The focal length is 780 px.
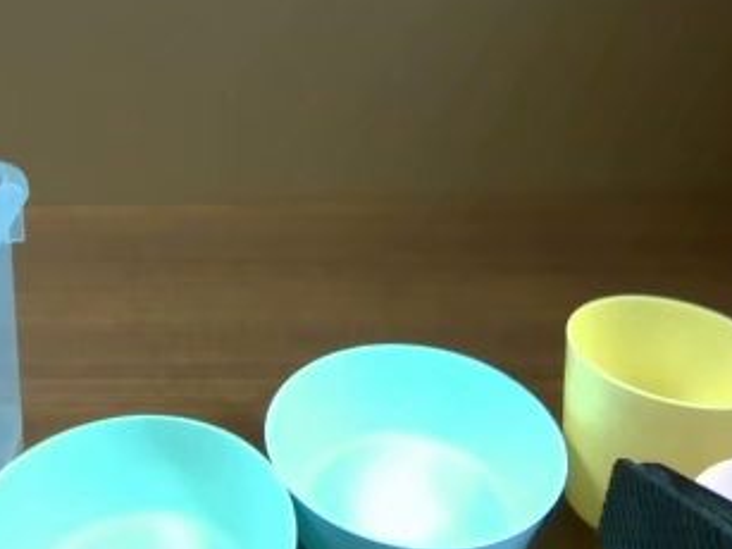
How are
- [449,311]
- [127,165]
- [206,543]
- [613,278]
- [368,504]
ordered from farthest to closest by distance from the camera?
[127,165] → [613,278] → [449,311] → [368,504] → [206,543]

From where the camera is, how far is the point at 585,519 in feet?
1.173

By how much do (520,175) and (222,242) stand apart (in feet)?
0.863

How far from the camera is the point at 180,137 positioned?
0.596 metres

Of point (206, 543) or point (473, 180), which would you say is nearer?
point (206, 543)

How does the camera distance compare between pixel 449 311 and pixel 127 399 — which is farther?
pixel 449 311

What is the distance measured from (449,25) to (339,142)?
0.404ft

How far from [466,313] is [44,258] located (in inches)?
11.53

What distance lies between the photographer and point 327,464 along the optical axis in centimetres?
36.5

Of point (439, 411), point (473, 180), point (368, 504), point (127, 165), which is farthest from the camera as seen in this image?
point (473, 180)

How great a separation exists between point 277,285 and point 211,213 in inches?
4.92

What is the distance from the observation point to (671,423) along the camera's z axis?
12.02 inches

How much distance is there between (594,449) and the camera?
1.086 feet

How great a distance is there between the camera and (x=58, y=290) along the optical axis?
0.490m

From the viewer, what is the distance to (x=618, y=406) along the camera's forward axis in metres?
0.314

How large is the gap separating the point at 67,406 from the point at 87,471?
93mm

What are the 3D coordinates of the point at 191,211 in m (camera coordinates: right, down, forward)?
(-0.140, -0.051, 0.609)

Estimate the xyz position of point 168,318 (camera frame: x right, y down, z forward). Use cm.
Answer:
(-12.3, 2.7, 47.0)

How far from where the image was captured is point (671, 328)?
1.181 ft

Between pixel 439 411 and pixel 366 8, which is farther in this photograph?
pixel 366 8

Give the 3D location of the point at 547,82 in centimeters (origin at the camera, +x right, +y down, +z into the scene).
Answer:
(14.2, -15.4, 63.3)

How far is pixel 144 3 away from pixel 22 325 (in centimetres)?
25.1

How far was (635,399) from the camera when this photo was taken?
0.308m
